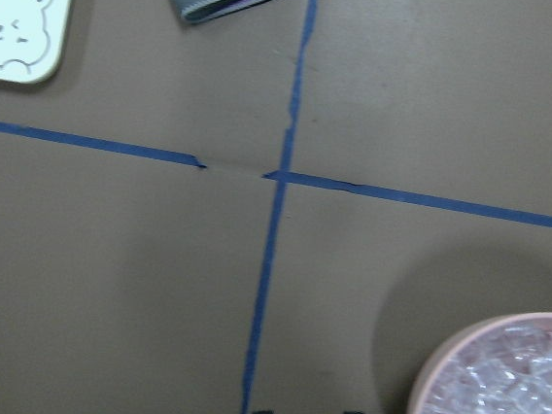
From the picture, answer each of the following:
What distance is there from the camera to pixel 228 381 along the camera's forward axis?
0.42m

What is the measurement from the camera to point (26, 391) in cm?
42.1

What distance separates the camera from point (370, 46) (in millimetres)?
429

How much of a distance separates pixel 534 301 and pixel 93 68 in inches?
18.46

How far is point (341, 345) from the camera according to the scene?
1.357ft

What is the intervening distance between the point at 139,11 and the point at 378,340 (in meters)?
0.39

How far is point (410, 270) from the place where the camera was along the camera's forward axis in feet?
1.36

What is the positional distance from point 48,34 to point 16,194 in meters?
0.16

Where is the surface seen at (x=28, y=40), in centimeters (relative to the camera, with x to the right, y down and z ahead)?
(-24.6, -16.6, 44.0)

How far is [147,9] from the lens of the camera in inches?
17.29

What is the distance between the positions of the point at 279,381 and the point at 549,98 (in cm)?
36.3

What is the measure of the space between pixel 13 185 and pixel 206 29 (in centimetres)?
24.2

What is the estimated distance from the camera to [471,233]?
41.6 cm

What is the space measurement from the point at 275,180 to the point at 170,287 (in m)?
0.14

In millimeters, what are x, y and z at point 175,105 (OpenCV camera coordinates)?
(-98, -99, 432)

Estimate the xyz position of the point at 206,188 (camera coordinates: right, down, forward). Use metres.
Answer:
(-0.066, -0.018, 0.427)

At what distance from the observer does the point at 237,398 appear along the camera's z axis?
41.4 cm

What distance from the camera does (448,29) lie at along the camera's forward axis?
427mm
